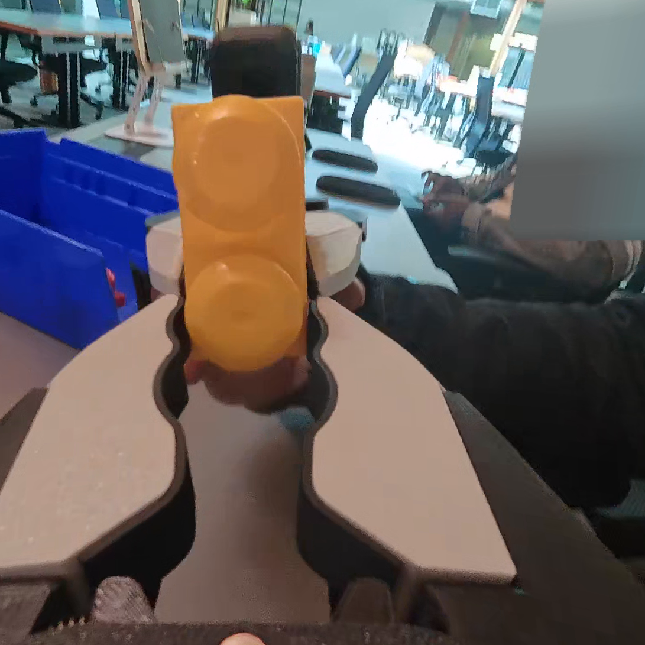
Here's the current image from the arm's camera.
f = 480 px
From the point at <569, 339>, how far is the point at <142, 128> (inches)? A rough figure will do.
45 inches
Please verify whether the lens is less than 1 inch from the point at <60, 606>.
no
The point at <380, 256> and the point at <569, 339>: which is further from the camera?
the point at <380, 256>
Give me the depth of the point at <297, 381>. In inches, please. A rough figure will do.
9 inches
